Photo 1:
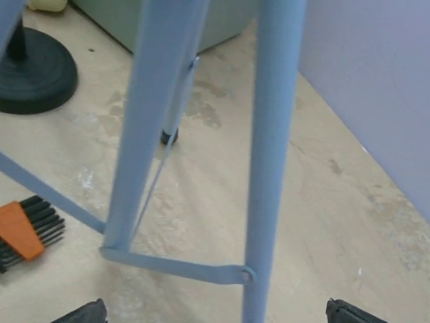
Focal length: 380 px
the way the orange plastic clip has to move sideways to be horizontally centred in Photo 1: right.
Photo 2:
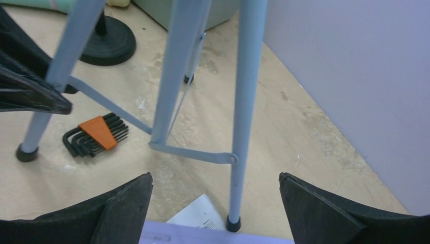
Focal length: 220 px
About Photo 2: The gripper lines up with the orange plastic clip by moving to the left.
